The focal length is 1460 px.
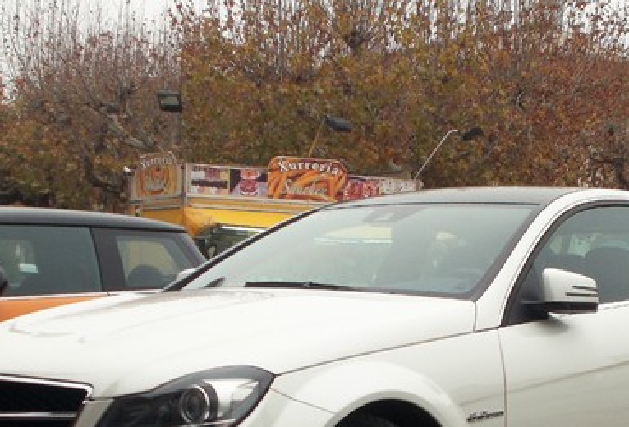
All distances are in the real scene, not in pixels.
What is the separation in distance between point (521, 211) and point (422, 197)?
60 centimetres

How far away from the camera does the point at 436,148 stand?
29.8 m

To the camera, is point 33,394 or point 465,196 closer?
point 33,394

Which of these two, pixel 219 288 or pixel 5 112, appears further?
pixel 5 112

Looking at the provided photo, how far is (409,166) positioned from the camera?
31486mm

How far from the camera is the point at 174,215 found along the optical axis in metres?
21.7

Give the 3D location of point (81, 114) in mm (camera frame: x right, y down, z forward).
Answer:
(-6362, -2712, 40062)

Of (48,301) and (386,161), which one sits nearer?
(48,301)

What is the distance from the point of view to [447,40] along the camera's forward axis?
31.2 meters

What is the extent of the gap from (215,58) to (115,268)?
2372 cm

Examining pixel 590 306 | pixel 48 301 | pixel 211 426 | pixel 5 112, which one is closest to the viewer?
pixel 211 426

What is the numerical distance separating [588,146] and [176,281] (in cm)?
2915

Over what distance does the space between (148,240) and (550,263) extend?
12.6 feet

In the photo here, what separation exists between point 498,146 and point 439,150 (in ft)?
4.41

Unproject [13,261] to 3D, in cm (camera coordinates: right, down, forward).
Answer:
(-166, 27, 810)

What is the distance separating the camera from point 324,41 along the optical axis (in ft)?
104

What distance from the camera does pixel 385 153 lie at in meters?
31.1

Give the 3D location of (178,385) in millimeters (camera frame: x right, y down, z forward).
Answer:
(-396, 499, 4251)

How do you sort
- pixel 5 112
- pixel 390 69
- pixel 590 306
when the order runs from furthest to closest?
pixel 5 112, pixel 390 69, pixel 590 306

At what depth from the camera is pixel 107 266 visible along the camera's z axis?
8.49m

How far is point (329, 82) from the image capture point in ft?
99.7

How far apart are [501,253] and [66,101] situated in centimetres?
3543

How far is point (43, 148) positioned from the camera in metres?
40.4
